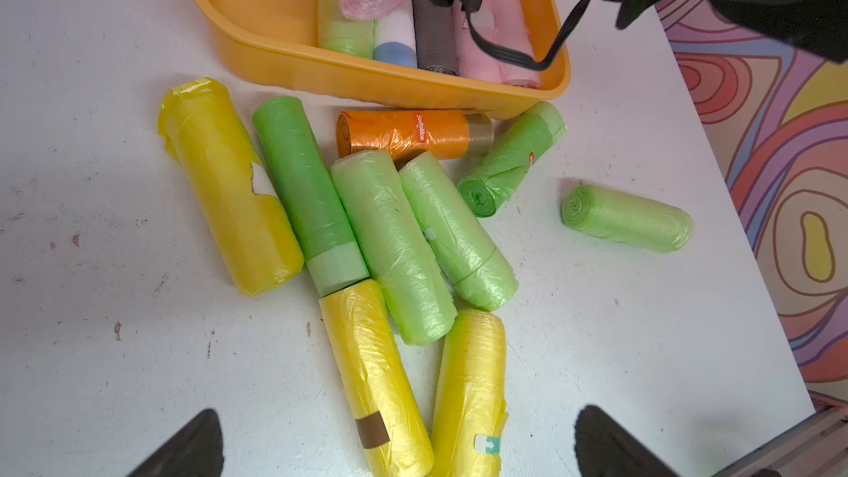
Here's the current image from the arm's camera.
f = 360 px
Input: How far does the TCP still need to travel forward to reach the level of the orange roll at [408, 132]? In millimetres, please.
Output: Approx. 248 mm
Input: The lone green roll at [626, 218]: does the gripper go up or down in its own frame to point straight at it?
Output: Down
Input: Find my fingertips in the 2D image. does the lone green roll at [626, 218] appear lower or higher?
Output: Higher
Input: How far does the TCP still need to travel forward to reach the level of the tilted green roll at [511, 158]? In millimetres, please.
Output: Approx. 273 mm
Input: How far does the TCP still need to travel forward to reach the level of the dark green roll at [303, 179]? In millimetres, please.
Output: Approx. 191 mm
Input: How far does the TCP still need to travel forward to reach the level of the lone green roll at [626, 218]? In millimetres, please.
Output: Approx. 283 mm
